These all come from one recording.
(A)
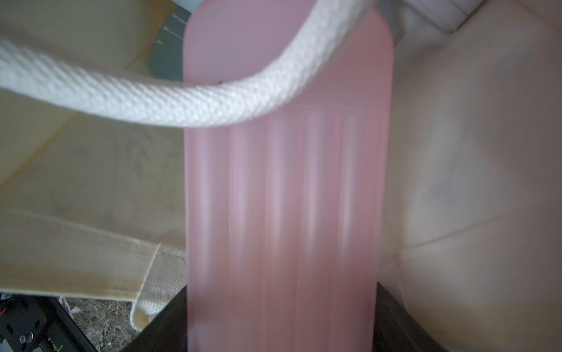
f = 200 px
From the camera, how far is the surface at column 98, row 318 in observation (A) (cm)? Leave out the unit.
25.5
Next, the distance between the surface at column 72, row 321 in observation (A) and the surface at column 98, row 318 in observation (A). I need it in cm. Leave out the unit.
4.2
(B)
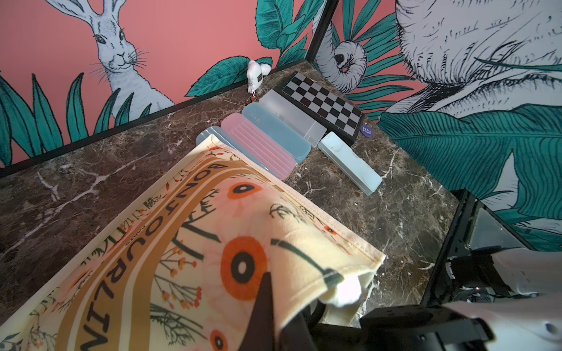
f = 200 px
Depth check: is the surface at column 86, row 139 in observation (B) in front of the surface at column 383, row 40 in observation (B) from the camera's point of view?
Yes.
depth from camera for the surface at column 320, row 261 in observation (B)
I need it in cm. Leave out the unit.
8.7
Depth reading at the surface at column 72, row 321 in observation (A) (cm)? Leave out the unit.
26.2
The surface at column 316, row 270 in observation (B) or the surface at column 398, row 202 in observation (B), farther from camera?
surface at column 398, row 202 in observation (B)
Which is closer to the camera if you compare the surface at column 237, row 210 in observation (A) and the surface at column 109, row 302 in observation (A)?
surface at column 237, row 210 in observation (A)
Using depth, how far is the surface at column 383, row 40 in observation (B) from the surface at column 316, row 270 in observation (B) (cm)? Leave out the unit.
78.2
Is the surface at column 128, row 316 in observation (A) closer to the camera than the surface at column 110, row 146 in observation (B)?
Yes.
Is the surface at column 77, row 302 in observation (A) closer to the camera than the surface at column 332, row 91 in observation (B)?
Yes.
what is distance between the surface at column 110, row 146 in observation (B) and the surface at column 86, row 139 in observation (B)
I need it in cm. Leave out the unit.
6.3
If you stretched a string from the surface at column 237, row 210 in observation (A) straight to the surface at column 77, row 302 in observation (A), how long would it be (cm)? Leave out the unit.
35.6
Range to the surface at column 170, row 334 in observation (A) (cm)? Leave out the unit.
6.3
